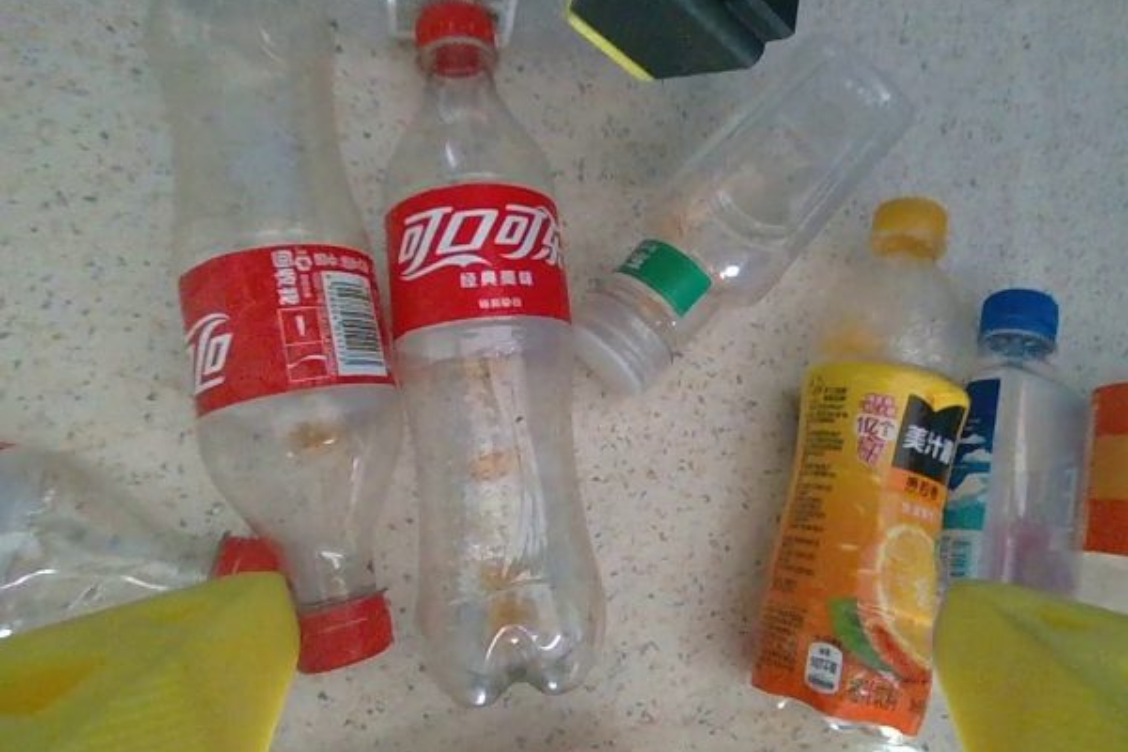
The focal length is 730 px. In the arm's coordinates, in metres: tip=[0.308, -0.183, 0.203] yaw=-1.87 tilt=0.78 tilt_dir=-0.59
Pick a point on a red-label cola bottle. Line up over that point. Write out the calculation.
Red-label cola bottle: pixel (512, 598)
Spot straight below the gripper: (486, 577)
Offset right in the picture ≈ 0.008 m
Offset up in the picture ≈ -0.007 m
Picture right, in the arm's axes = (cos(yaw), sin(yaw)) = (cos(-1.87), sin(-1.87)) = (-0.295, -0.956)
Picture up, in the arm's axes = (-sin(yaw), cos(yaw)) = (0.956, -0.295)
Move = offset right × picture right + offset up × picture up = 0.008 × (-0.295, -0.956) + (-0.007) × (0.956, -0.295) = (-0.009, -0.006) m
Goal = tip + move = (0.308, -0.183) + (-0.009, -0.006) = (0.299, -0.189) m
Length of the move = √((-0.009)² + (-0.006)²) = 0.011 m
Already lined up (within 0.02 m)? 0.011 < 0.02, so yes
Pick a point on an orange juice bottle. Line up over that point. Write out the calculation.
Orange juice bottle: pixel (850, 604)
Spot straight below the gripper: (486, 577)
Offset right in the picture ≈ 0.120 m
Offset up in the picture ≈ -0.009 m
Picture right, in the arm's axes = (cos(yaw), sin(yaw)) = (cos(-1.87), sin(-1.87)) = (-0.295, -0.956)
Picture up, in the arm's axes = (-sin(yaw), cos(yaw)) = (0.956, -0.295)
Move = offset right × picture right + offset up × picture up = 0.120 × (-0.295, -0.956) + (-0.009) × (0.956, -0.295) = (-0.044, -0.112) m
Goal = tip + move = (0.308, -0.183) + (-0.044, -0.112) = (0.264, -0.295) m
Length of the move = √((-0.044)² + (-0.112)²) = 0.120 m
Already lined up (within 0.02 m)? 0.120 ≥ 0.02, so no
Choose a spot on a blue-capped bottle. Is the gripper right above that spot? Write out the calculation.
Blue-capped bottle: pixel (1012, 485)
Spot straight below the gripper: (486, 577)
Offset right in the picture ≈ 0.191 m
Offset up in the picture ≈ 0.032 m
Picture right, in the arm's axes = (cos(yaw), sin(yaw)) = (cos(-1.87), sin(-1.87)) = (-0.295, -0.956)
Picture up, in the arm's axes = (-sin(yaw), cos(yaw)) = (0.956, -0.295)
Move = offset right × picture right + offset up × picture up = 0.191 × (-0.295, -0.956) + 0.032 × (0.956, -0.295) = (-0.026, -0.192) m
Goal = tip + move = (0.308, -0.183) + (-0.026, -0.192) = (0.282, -0.375) m
Length of the move = √((-0.026)² + (-0.192)²) = 0.194 m
Lined up (within 0.02 m)? 0.194 ≥ 0.02, so no
